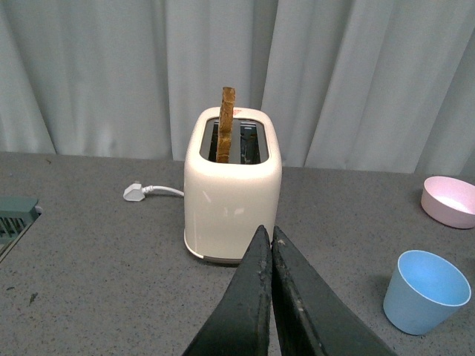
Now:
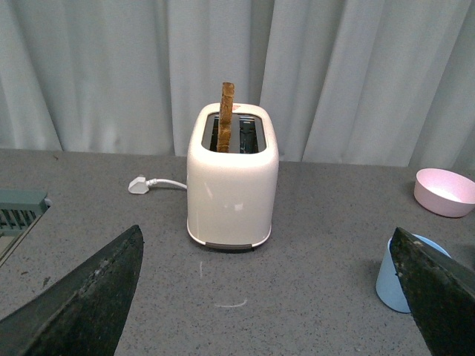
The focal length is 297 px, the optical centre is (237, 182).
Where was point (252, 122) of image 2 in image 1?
[254, 128]
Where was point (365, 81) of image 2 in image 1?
[372, 84]
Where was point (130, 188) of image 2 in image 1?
[125, 195]
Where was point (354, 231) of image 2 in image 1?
[359, 242]
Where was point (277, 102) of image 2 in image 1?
[279, 106]
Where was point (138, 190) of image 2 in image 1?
[133, 197]
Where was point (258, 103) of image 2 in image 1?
[260, 107]
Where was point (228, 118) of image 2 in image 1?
[228, 126]
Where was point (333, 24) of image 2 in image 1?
[339, 25]
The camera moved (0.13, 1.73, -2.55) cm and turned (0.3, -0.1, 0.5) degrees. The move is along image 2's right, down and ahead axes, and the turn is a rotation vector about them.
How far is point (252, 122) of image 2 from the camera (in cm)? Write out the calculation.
Same point in image 1: (254, 128)
Lens distortion: small
Without the rotation = (254, 128) rotated by (-0.3, 0.1, -0.5) degrees = (254, 129)
Shift in y = 129 − 122 = 7 px, too small to triangulate
Depth ≈ 50.9 cm
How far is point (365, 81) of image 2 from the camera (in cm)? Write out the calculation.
Same point in image 1: (372, 84)
Lens distortion: small
Without the rotation = (372, 84) rotated by (-0.3, 0.1, -0.5) degrees = (372, 84)
Shift in x = 372 − 365 = 7 px, too small to triangulate
Depth ≈ 61.9 cm
